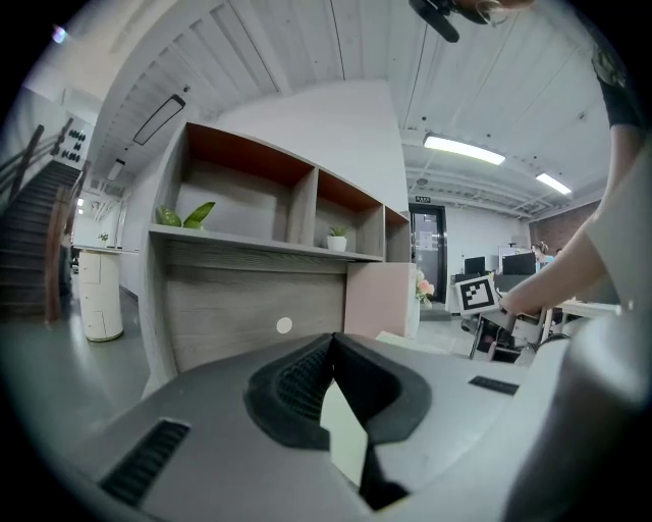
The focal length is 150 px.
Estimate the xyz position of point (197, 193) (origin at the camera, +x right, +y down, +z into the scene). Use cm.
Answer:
(-32.1, -16.2, 29.1)

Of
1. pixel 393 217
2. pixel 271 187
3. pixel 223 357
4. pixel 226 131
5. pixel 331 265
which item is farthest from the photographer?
pixel 393 217

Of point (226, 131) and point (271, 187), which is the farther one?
point (271, 187)

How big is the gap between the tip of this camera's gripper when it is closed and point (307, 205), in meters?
0.320

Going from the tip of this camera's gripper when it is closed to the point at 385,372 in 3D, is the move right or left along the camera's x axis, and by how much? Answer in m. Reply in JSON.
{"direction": "right", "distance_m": 0.019}

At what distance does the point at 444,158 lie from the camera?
1851 millimetres

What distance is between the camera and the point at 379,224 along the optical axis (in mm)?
553

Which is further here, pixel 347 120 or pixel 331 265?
pixel 347 120

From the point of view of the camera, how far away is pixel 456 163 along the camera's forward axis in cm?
187.0

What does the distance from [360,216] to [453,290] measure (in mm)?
3619

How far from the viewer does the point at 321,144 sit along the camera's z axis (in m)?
0.971

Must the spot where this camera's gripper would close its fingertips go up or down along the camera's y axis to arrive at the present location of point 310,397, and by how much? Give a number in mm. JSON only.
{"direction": "down", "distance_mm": 30}

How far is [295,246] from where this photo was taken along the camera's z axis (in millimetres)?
322

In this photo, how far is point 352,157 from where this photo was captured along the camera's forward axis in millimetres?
919

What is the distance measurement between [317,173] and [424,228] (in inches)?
145.52

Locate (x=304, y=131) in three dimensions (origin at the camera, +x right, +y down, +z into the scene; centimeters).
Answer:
(-19.3, -101.1, 99.6)

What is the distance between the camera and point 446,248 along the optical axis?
119.97 inches

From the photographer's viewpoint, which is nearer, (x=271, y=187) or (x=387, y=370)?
(x=387, y=370)

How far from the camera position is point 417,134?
1565 millimetres

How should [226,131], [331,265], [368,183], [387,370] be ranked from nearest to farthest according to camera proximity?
[387,370], [226,131], [331,265], [368,183]

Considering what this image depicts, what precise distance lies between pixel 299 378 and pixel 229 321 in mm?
370

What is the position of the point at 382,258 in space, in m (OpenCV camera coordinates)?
(0.191, -0.004, 0.529)

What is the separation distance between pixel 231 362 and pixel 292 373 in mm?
33

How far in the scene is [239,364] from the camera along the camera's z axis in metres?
0.063

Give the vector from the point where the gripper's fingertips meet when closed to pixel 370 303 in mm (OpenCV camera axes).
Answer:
(128, 90, 375)

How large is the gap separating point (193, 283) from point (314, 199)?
349mm

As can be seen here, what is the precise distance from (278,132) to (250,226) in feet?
3.843
